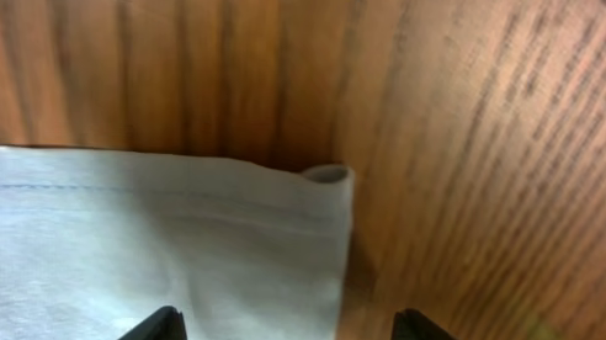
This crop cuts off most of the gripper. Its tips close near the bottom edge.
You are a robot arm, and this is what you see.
(1) left or right for the cloth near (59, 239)
Solution: Left.
(2) The cloth — how far ahead of the fingertips along the approach axis?
Solution: 12 mm.
